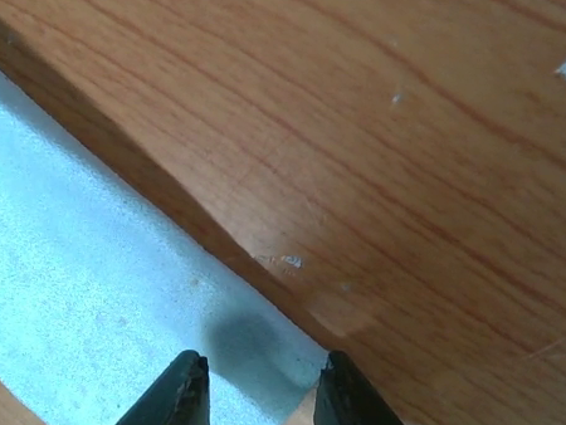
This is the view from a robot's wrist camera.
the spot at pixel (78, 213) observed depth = 10.3 cm.
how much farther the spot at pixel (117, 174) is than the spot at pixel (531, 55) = 2.5 cm.
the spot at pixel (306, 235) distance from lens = 9.3 cm.
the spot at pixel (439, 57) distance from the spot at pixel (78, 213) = 7.7 cm.
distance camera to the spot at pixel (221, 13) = 8.7 cm.
